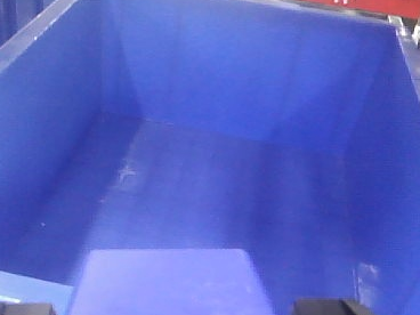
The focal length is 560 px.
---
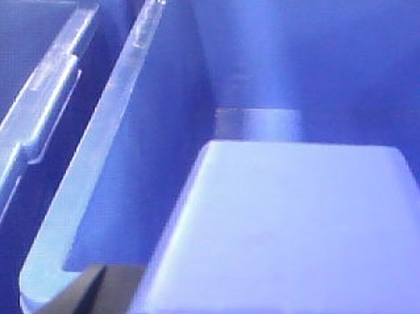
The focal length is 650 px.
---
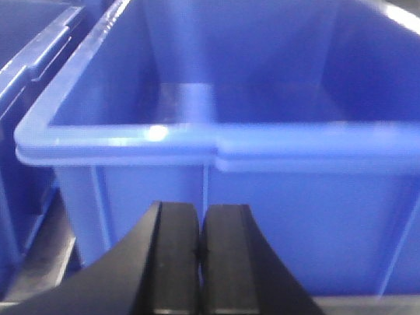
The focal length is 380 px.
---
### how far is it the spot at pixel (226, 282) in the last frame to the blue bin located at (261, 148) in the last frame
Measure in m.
~0.148 metres

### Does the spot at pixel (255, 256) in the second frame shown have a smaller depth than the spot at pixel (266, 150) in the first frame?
yes

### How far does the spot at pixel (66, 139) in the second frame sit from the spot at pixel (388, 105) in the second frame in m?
~0.392 metres

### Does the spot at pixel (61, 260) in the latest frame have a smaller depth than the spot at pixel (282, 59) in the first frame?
yes

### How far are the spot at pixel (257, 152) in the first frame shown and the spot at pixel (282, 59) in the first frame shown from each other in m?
~0.111 metres

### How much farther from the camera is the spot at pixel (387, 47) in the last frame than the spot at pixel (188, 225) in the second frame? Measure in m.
0.376 metres

